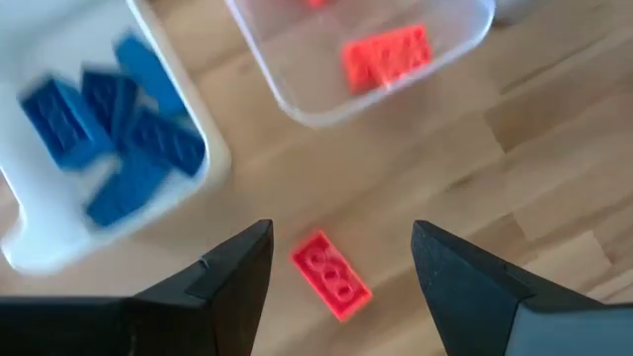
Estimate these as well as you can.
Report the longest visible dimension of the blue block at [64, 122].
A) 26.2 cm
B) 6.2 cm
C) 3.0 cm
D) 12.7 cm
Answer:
B
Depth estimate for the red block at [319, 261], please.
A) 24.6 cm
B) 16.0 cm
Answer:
A
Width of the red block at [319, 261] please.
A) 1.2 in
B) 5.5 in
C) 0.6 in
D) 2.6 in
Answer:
A
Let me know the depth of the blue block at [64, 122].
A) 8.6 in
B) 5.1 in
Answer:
A
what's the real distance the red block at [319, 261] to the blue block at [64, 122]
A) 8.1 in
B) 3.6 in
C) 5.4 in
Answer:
A
